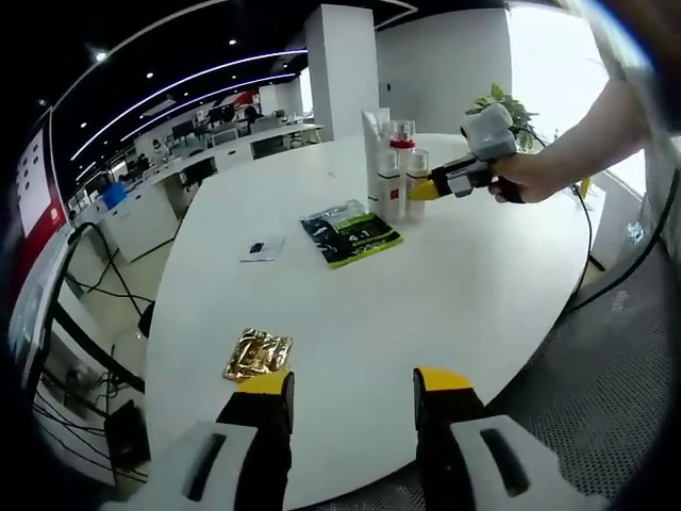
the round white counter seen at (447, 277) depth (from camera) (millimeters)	264
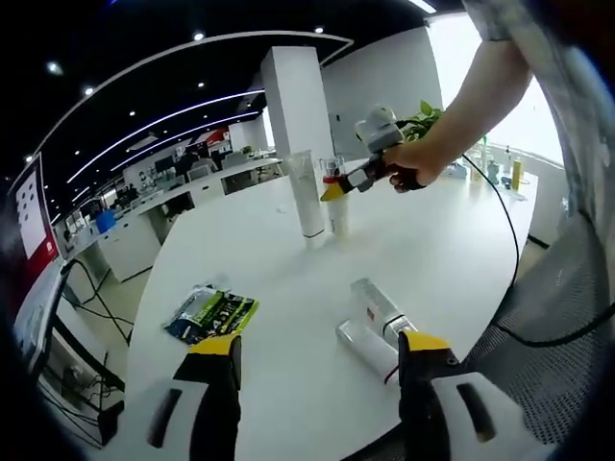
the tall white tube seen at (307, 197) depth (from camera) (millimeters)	346
